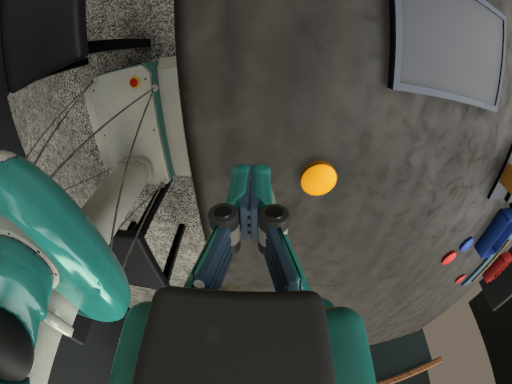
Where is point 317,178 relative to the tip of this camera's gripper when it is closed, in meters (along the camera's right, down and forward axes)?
(0.067, -0.014, 0.083)

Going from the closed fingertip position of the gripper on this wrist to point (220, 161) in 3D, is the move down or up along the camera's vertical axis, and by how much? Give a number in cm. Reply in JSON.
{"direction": "up", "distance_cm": 3.1}

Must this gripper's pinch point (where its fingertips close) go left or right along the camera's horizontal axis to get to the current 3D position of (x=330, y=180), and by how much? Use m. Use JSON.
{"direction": "right", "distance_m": 0.082}

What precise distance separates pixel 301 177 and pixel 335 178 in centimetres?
3.7

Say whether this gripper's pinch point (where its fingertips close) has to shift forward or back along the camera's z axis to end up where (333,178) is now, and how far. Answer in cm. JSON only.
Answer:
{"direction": "forward", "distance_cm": 8.4}

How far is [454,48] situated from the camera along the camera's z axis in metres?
0.121

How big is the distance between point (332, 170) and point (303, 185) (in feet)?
0.114

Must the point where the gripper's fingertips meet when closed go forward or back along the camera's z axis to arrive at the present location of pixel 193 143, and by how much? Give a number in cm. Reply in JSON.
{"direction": "forward", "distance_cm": 7.4}

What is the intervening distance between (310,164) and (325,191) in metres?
0.036

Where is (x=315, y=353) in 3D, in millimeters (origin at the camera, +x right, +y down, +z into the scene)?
(9, 24, 25)

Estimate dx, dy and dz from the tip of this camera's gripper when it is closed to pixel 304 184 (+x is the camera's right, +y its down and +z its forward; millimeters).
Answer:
(55, -8, 90)

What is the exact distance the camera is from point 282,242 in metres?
0.089

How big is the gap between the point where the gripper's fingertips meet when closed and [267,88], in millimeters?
100

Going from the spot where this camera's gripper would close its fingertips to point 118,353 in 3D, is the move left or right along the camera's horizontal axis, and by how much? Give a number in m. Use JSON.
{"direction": "left", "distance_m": 0.033}

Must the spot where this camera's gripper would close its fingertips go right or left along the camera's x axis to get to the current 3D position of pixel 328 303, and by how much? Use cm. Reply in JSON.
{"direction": "right", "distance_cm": 2.8}

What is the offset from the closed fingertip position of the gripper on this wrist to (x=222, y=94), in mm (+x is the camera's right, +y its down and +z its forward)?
(-27, -87, 43)

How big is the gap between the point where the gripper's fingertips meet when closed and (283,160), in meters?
0.095

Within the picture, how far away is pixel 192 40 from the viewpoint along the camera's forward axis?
148mm

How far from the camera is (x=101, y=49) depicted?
434 mm

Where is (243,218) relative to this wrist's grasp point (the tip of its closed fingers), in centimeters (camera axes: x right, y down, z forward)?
(-0.3, 1.4, -2.7)
